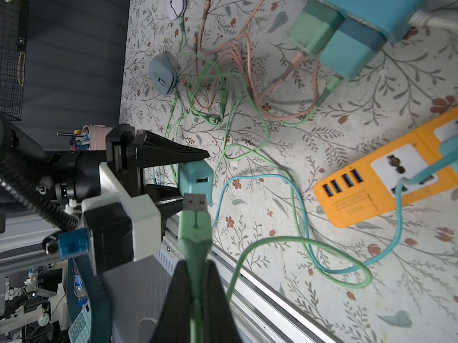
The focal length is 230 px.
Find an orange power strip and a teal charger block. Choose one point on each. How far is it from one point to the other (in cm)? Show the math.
Orange power strip: pixel (355, 194), depth ≈ 22.5 cm
Teal charger block: pixel (194, 179), depth ≈ 22.1 cm
Difference in the image plane ≈ 16.0 cm
Depth difference = 22.5 − 22.1 = 0.4 cm
Straight-line distance = √(difference in the image plane² + depth difference²) = √(16.0² + 0.4²) = 16.0 cm
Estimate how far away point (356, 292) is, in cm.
24.8
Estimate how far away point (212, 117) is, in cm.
41.9
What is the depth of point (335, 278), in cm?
26.4
